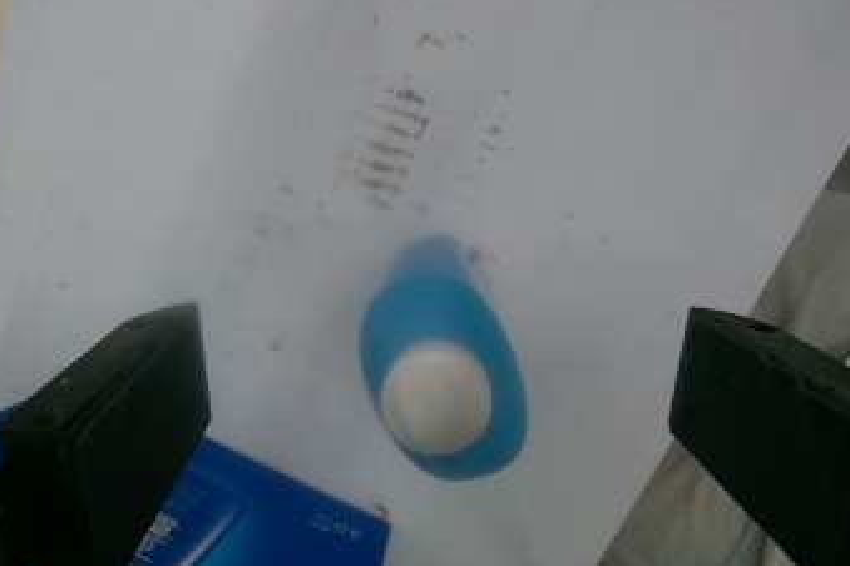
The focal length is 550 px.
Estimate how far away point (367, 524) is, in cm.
36.5
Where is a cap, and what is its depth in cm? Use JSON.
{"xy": [435, 396], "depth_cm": 15.3}
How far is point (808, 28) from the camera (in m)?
0.29
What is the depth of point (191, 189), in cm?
35.2
